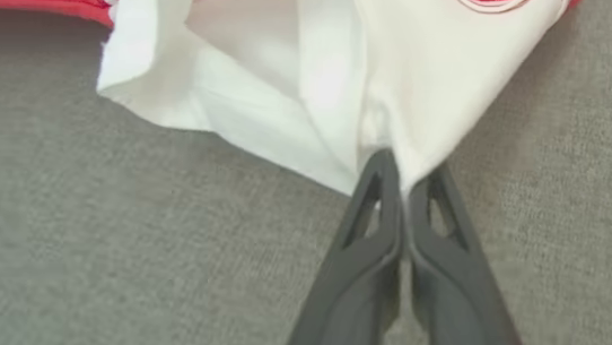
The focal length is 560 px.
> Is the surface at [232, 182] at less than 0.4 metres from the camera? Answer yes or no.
Yes
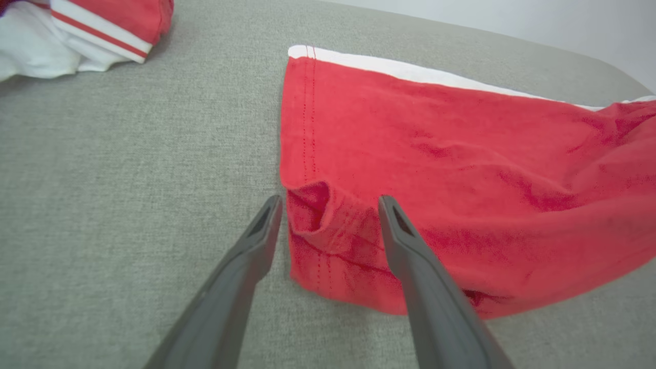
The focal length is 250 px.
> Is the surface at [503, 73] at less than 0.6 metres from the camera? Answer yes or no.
Yes
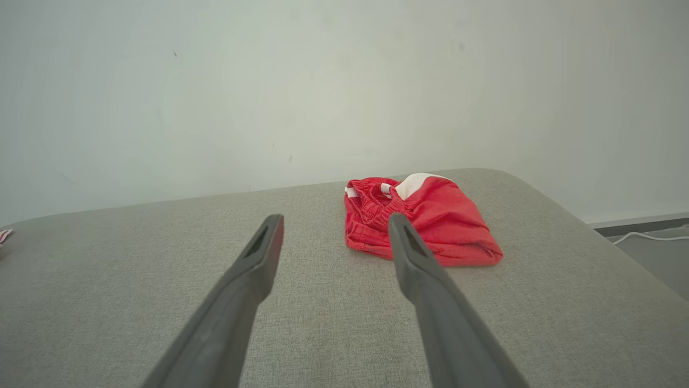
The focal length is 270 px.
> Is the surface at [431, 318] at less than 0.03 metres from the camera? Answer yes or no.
No
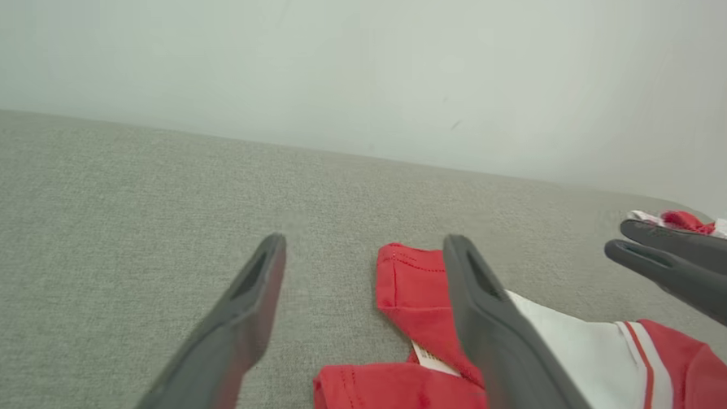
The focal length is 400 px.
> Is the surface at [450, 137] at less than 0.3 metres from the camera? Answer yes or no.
No
